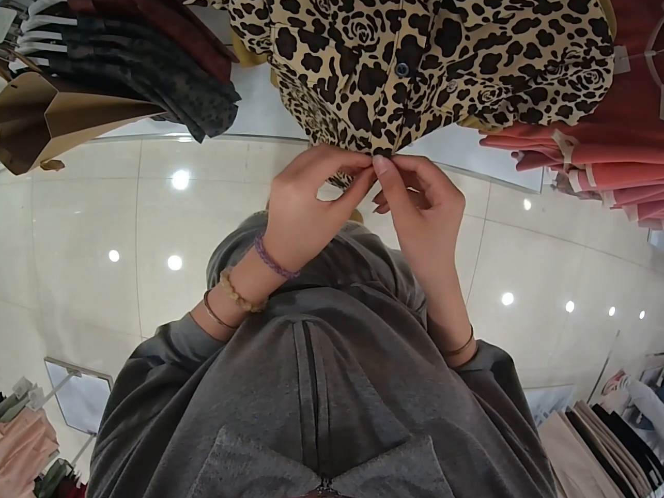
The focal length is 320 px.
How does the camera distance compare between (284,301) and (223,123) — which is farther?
(223,123)

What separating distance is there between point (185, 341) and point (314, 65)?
30.6 cm

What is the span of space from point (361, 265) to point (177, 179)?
1314 mm

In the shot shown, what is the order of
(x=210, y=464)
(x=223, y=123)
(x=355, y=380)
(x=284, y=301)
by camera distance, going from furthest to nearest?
(x=223, y=123), (x=284, y=301), (x=355, y=380), (x=210, y=464)

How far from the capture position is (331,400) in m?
0.19

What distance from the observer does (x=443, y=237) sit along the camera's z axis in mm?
250

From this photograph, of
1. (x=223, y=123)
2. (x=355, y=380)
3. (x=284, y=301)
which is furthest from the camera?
(x=223, y=123)

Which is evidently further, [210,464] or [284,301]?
[284,301]

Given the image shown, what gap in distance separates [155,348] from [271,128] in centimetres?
112.6

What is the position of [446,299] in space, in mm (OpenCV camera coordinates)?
(108, 46, 283)

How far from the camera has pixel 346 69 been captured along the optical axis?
0.24m

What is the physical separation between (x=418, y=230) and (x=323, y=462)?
0.19 metres

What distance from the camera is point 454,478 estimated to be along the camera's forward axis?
0.505ft

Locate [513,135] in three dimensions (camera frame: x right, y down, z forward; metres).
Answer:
(0.407, -0.263, 0.597)

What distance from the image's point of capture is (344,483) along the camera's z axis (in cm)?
14.2

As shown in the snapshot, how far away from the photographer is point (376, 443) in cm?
17.3

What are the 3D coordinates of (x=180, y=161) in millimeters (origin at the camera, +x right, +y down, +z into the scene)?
(-705, -428, 1341)

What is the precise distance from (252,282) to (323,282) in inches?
3.80

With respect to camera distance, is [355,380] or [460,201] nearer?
[355,380]

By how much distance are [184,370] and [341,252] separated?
227 mm

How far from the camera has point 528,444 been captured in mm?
201

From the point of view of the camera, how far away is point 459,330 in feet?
0.99

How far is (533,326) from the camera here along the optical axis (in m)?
2.02
